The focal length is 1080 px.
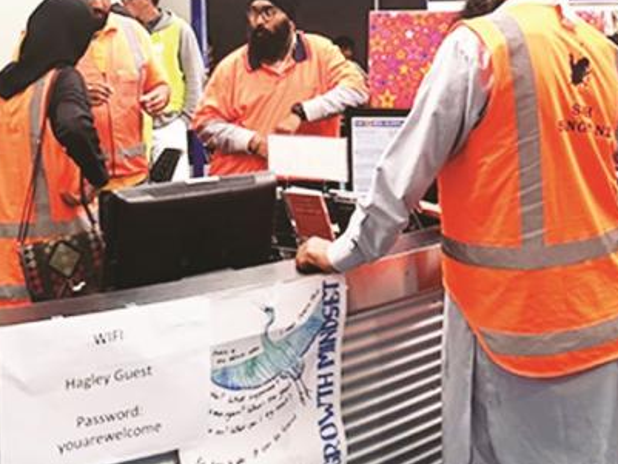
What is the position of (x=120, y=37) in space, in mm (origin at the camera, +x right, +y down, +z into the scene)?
(-664, -686, 3854)

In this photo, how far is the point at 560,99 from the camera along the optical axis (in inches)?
69.2

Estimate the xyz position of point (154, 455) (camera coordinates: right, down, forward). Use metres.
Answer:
(-0.25, 0.36, 1.77)

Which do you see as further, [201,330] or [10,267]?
[10,267]

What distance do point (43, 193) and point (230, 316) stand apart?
127 centimetres

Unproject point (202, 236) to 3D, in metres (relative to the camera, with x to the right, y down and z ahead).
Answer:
(-0.21, 0.01, 2.14)

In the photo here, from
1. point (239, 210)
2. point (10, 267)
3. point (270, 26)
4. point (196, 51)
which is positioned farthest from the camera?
point (196, 51)

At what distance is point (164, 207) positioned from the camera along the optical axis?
2047 mm

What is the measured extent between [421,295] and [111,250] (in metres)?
0.63

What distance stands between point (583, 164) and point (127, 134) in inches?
91.1

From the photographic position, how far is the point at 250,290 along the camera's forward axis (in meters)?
1.86

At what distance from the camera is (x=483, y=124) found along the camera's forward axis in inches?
68.8

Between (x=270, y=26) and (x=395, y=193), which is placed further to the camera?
(x=270, y=26)

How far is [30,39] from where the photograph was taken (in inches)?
117

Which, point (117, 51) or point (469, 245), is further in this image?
point (117, 51)

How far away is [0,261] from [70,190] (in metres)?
0.27

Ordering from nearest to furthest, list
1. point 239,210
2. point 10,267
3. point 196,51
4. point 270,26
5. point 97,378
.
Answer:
point 97,378 < point 239,210 < point 10,267 < point 270,26 < point 196,51

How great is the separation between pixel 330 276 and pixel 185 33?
12.8 feet

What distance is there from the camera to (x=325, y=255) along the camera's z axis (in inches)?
75.1

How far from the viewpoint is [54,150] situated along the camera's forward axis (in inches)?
115

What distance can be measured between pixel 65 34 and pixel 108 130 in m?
0.75

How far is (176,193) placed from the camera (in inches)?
82.0

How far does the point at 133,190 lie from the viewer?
6.67 ft
